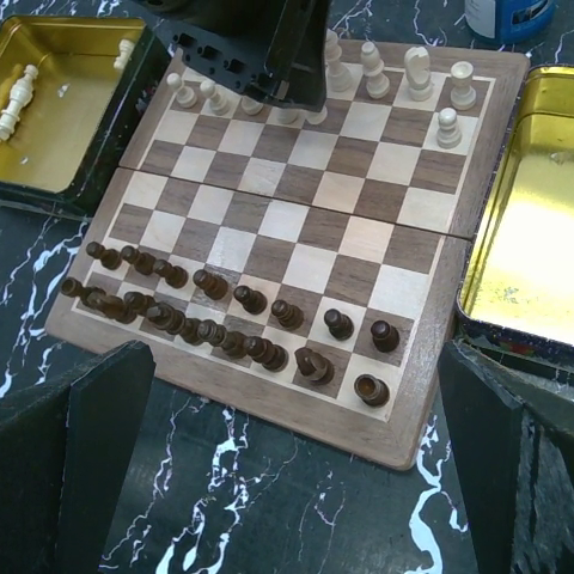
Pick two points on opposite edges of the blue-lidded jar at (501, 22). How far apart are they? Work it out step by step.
Actual span ≈ 5.8 cm
Edge pixels: (466, 22), (549, 22)
Span in pixels = 549 - 466 = 83 px
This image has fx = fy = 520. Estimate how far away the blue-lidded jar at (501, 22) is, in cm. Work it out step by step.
Distance from the camera = focal length · actual span / span in pixels = 520 · 5.8 / 83 = 36.3 cm
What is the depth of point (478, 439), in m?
0.115
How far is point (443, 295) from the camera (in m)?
0.313
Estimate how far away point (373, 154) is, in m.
0.358
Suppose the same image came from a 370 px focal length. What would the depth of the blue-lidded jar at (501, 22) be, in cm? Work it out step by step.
Distance from the camera = focal length · actual span / span in pixels = 370 · 5.8 / 83 = 25.9 cm
